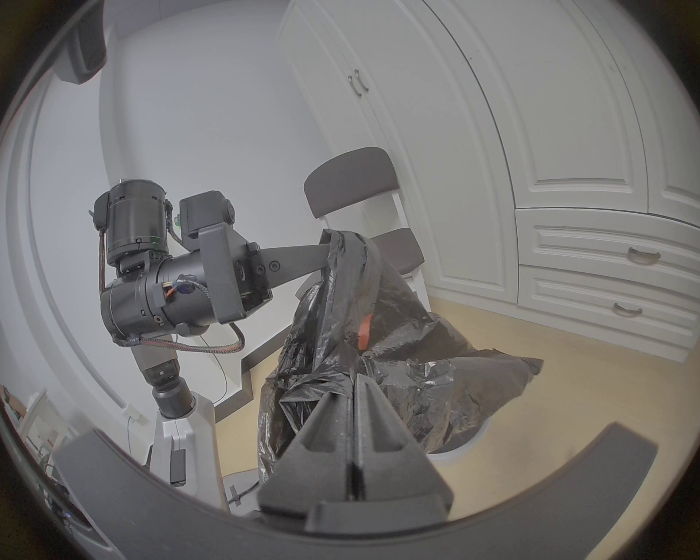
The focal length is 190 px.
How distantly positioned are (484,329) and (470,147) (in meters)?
0.657

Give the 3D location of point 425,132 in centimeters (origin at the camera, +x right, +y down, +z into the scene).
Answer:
(25.1, -49.0, 50.3)

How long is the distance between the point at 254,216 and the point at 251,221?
0.103 feet

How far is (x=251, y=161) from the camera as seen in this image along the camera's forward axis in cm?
80.3

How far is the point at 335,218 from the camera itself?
3.453 ft

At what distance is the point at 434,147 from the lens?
0.515m

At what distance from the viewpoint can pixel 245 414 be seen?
73.3 cm

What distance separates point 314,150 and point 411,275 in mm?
919

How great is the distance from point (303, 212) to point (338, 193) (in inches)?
13.30

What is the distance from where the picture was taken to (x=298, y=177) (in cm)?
93.3

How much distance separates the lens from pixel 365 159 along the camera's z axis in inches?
26.06

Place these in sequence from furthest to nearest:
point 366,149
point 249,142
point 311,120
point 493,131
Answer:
point 311,120, point 249,142, point 366,149, point 493,131

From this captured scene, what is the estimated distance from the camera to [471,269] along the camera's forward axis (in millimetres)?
676

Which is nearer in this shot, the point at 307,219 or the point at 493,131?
the point at 493,131

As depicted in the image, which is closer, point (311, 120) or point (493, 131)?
point (493, 131)

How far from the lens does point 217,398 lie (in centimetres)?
72.7

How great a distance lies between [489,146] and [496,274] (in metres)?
0.435

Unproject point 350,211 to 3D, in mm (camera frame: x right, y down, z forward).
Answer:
(7, -407, 1072)

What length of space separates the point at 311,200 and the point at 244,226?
398 mm

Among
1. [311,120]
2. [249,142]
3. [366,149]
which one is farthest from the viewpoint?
[311,120]

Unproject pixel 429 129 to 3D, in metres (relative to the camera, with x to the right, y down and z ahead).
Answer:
(0.259, -0.490, 0.484)

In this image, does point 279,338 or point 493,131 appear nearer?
point 493,131

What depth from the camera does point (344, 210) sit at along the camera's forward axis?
1057 mm
